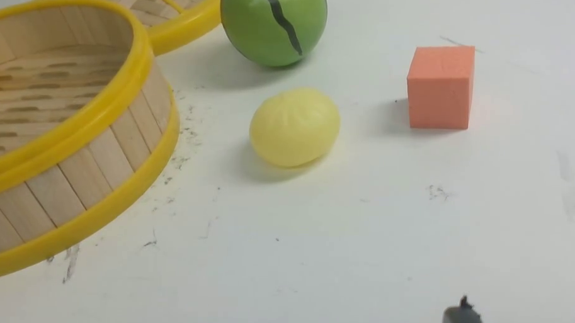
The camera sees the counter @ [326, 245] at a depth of 29 cm.
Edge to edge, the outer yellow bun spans 5 cm.
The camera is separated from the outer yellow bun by 31 cm.
